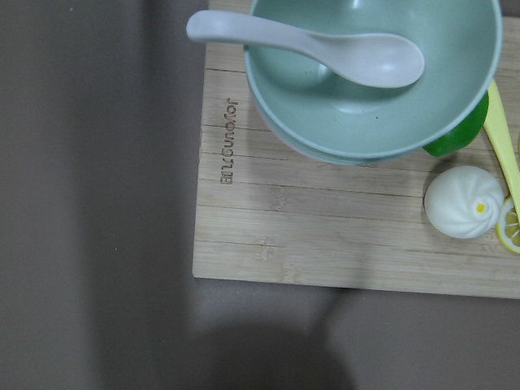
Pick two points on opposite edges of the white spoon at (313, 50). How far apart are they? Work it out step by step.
Actual size ≈ 15.0 cm
Endpoints: (187, 33), (424, 66)
Apparent size = √((424 − 187)² + (66 − 33)²) = 239 px
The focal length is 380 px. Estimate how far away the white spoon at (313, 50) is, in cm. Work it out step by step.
Distance from the camera = focal length × actual size / apparent size = 380 × 15.0 / 239 = 23.8 cm
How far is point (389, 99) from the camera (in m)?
0.250
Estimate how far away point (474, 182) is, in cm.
29.2
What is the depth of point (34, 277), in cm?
33.5
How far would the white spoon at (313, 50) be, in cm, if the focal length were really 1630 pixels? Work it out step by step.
Distance from the camera = focal length × actual size / apparent size = 1630 × 15.0 / 239 = 102.3 cm
